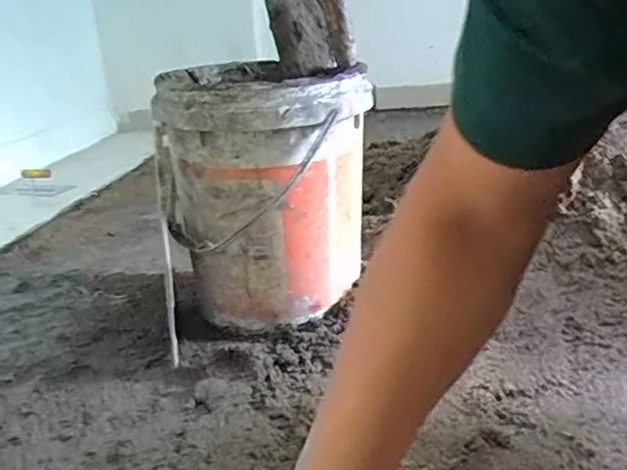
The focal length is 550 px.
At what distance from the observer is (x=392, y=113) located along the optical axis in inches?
93.98

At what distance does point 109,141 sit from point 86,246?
1.439 meters

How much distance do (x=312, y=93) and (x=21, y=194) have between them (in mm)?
1348

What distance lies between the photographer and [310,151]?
2.260 feet

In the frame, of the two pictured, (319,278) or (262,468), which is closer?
(262,468)

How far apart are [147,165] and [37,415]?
1.356m

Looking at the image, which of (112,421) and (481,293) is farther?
(112,421)

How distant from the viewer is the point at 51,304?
0.994 meters

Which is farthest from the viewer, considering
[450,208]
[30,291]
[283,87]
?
[30,291]

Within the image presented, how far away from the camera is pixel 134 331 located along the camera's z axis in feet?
2.821

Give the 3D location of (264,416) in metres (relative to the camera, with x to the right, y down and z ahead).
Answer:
(-0.057, 0.211, 0.638)

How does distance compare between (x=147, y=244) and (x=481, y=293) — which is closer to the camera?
(x=481, y=293)

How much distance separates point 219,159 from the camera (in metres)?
0.710

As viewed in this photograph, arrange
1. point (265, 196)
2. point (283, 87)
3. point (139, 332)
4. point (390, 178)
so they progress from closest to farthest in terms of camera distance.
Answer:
point (283, 87) → point (265, 196) → point (139, 332) → point (390, 178)

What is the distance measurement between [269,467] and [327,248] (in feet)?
1.019

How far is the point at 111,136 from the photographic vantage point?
2.553 metres

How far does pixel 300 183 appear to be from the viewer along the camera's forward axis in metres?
0.701

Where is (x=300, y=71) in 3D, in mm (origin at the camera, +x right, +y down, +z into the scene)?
(-16, -208, 696)

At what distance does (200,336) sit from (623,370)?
0.566 meters

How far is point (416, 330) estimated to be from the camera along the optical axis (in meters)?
0.342

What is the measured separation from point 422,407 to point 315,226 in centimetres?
42.7

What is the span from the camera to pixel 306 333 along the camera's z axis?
2.545ft

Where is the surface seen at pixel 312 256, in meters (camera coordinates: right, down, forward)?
(-0.002, 0.030, 0.769)
